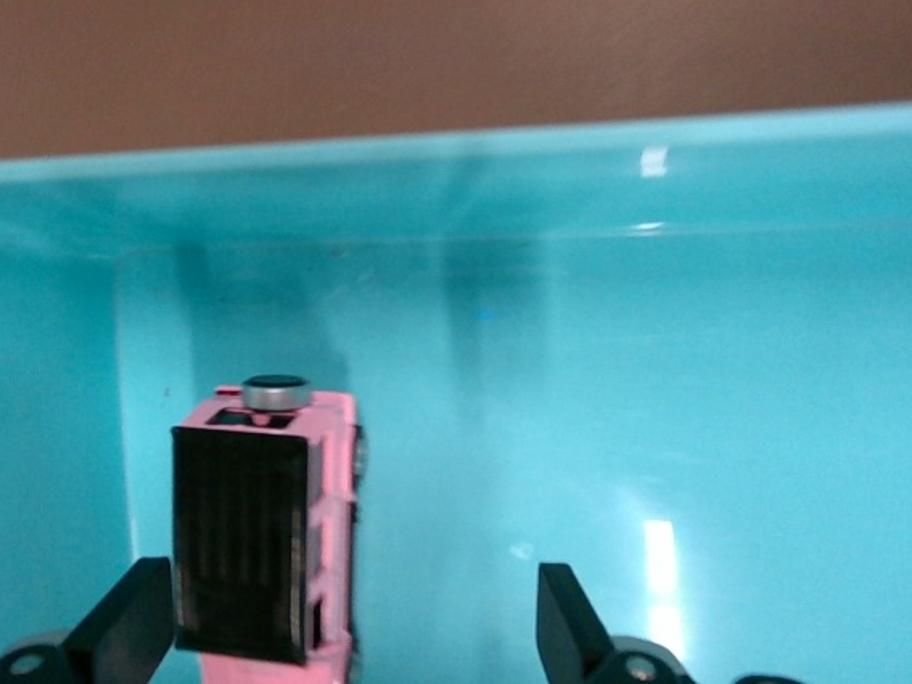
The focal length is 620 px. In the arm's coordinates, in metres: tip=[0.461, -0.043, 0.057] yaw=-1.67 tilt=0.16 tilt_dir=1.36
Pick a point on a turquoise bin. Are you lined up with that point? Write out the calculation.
Turquoise bin: at (620, 342)
Spot straight below the gripper: (396, 500)
Error right in the image ~ 0.076 m
Error up in the image ~ 0.056 m
Image right, in the arm's axes = (cos(yaw), sin(yaw)) = (cos(-1.67), sin(-1.67)) = (-0.099, -0.995)
Image up, in the arm's axes = (-sin(yaw), cos(yaw)) = (0.995, -0.099)
Move = error right * image right + error up * image up = 0.076 * (-0.099, -0.995) + 0.056 * (0.995, -0.099) = (0.048, -0.081) m
New position = tip + move = (0.461, -0.043) + (0.048, -0.081) = (0.509, -0.124) m
Distance to move = sqrt(0.048**2 + (-0.081)**2) = 0.094 m
Lined up (within 0.02 m)? 0.094 >= 0.02, so no
